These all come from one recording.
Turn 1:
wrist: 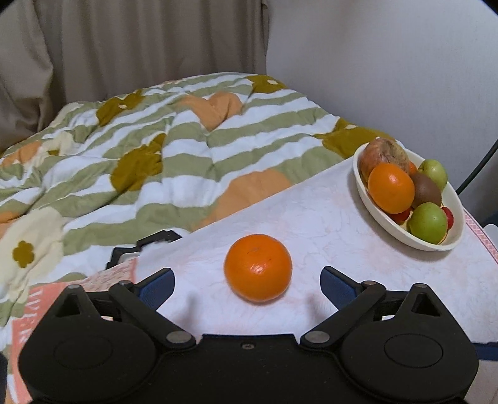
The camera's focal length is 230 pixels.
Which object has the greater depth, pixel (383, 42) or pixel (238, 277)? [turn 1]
Pixel (383, 42).
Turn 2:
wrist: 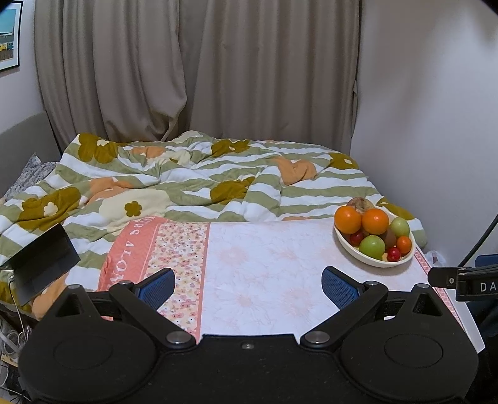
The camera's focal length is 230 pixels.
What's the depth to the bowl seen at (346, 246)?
0.412 m.
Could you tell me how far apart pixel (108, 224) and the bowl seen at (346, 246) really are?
0.766 m.
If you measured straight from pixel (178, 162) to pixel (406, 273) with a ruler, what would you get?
1.062 m.
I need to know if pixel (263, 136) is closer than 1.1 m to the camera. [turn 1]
Yes.
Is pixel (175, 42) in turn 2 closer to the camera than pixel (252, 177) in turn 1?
No.
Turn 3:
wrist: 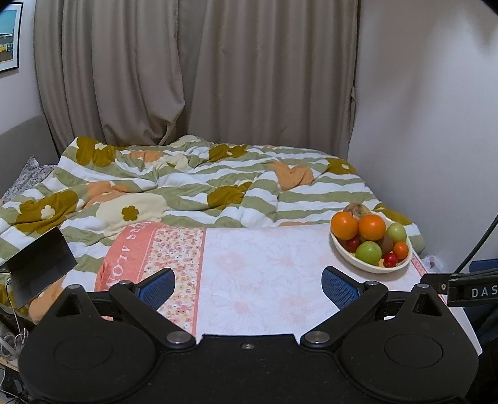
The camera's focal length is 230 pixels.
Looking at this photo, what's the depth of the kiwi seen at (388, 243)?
0.420 m.
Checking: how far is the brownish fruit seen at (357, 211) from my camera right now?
0.472 m.
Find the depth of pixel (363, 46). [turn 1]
0.675 m.
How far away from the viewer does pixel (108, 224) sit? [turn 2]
0.737 m.
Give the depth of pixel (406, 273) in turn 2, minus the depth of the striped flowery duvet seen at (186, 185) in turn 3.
-0.579 m.
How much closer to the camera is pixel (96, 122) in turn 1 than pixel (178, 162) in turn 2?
0.414 m.
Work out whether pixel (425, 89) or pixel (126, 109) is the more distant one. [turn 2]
Pixel (126, 109).
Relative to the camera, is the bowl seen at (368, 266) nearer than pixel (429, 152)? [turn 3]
Yes.
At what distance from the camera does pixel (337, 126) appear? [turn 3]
1.501 m.
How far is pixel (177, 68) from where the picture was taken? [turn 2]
1.137 m.
